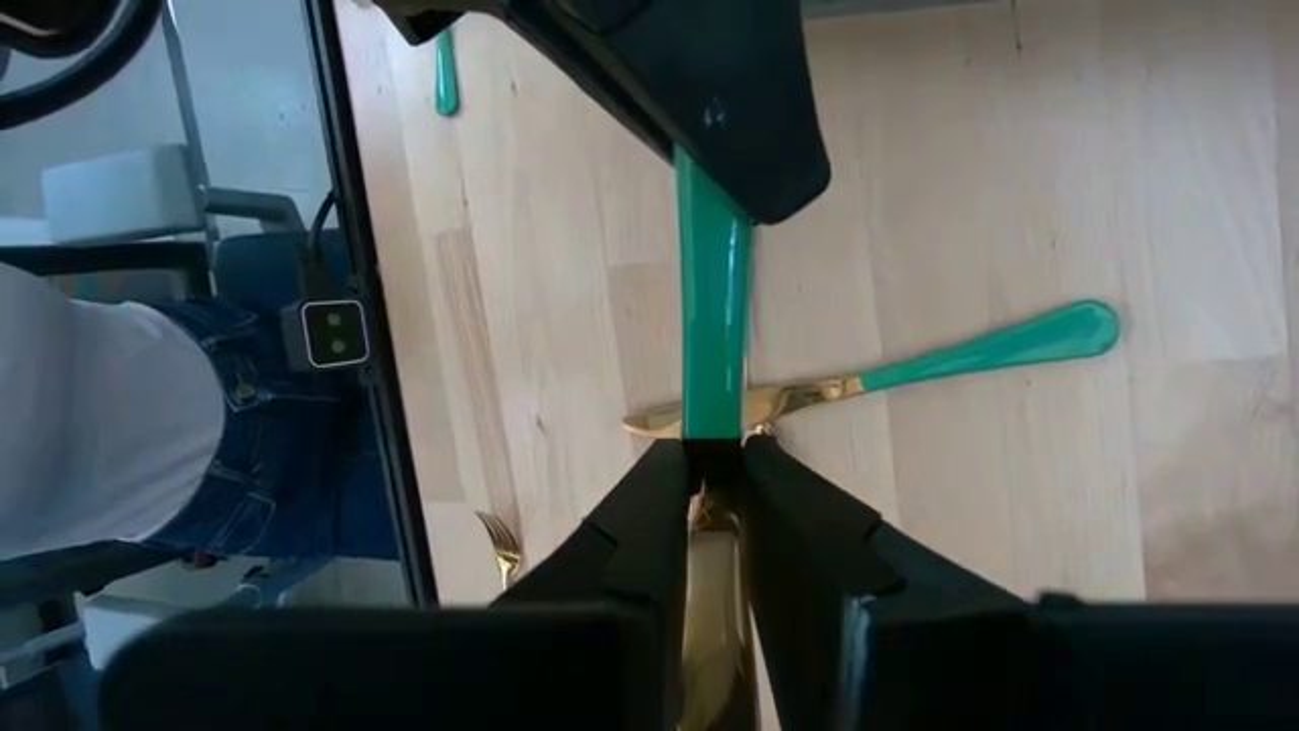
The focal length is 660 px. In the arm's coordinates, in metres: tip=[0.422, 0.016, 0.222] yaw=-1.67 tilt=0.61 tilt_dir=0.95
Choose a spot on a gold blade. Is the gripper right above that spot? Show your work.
Gold blade: at (774, 403)
Where the gripper would land: (925, 376)
Error right in the image ≈ -0.070 m
Error up in the image ≈ -0.016 m
Image right, in the arm's axes = (cos(yaw), sin(yaw)) = (cos(-1.67), sin(-1.67)) = (-0.099, -0.995)
Image up, in the arm's axes = (-sin(yaw), cos(yaw)) = (0.995, -0.099)
Move = error right * image right + error up * image up = -0.070 * (-0.099, -0.995) + (-0.016) * (0.995, -0.099) = (-0.009, 0.071) m
New position = tip + move = (0.422, 0.016) + (-0.009, 0.071) = (0.413, 0.087) m
Length of the move = sqrt((-0.009)^2 + 0.071^2) = 0.072 m
Lined up (within 0.02 m)? 0.072 >= 0.02, so no
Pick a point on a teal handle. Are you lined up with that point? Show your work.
Teal handle: at (715, 232)
Where the gripper would land: (925, 376)
Error right in the image ≈ 0.003 m
Error up in the image ≈ 0.039 m
Image right, in the arm's axes = (cos(yaw), sin(yaw)) = (cos(-1.67), sin(-1.67)) = (-0.099, -0.995)
Image up, in the arm's axes = (-sin(yaw), cos(yaw)) = (0.995, -0.099)
Move = error right * image right + error up * image up = 0.003 * (-0.099, -0.995) + 0.039 * (0.995, -0.099) = (0.039, -0.007) m
New position = tip + move = (0.422, 0.016) + (0.039, -0.007) = (0.461, 0.009) m
Length of the move = sqrt(0.039^2 + (-0.007)^2) = 0.040 m
Lined up (within 0.02 m)? 0.040 >= 0.02, so no
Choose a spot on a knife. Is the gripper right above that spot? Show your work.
Knife: at (1070, 334)
Where the gripper would land: (925, 376)
Error right in the image ≈ 0.054 m
Error up in the image ≈ 0.019 m
Image right, in the arm's axes = (cos(yaw), sin(yaw)) = (cos(-1.67), sin(-1.67)) = (-0.099, -0.995)
Image up, in the arm's axes = (-sin(yaw), cos(yaw)) = (0.995, -0.099)
Move = error right * image right + error up * image up = 0.054 * (-0.099, -0.995) + 0.019 * (0.995, -0.099) = (0.014, -0.056) m
New position = tip + move = (0.422, 0.016) + (0.014, -0.056) = (0.436, -0.040) m
Length of the move = sqrt(0.014^2 + (-0.056)^2) = 0.058 m
Lined up (within 0.02 m)? 0.058 >= 0.02, so no
